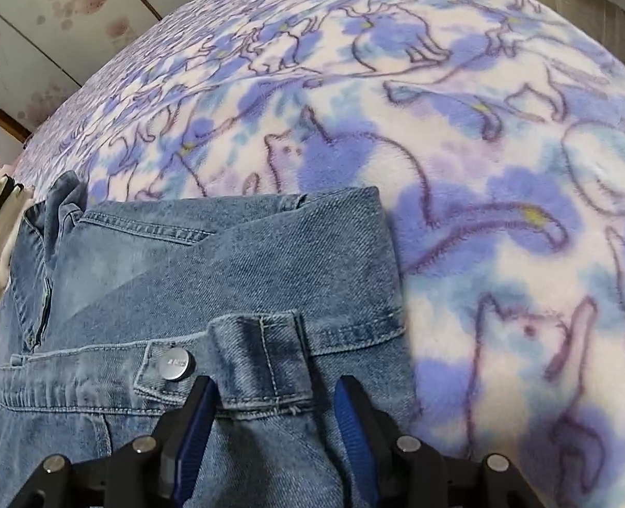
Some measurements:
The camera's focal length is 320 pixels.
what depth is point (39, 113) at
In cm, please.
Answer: About 148.4 centimeters from the camera.
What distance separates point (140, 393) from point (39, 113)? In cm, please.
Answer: Roughly 256.1 centimeters.
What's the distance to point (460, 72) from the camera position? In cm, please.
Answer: Somewhere near 15.2 centimeters.
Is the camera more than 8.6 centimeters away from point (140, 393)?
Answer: yes
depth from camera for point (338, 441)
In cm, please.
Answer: 9.4 centimeters or so.
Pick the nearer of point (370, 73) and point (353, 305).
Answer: Should be point (353, 305).
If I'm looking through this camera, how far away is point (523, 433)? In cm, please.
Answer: 7.2 centimeters or so.
